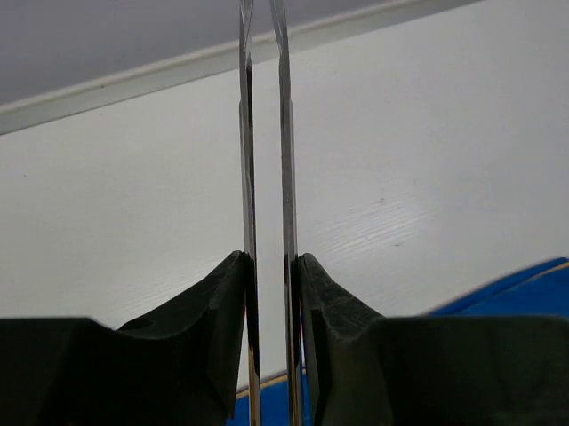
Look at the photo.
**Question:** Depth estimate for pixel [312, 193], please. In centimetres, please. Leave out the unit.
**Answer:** 38.0

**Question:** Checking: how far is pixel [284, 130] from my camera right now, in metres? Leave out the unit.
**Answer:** 0.385

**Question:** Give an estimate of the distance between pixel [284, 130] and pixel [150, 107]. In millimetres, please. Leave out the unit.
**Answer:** 149

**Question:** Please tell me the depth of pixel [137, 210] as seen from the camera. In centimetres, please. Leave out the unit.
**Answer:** 36.2

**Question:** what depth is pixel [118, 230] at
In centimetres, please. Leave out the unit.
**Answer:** 35.7

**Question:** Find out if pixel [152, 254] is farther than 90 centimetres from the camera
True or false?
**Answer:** false

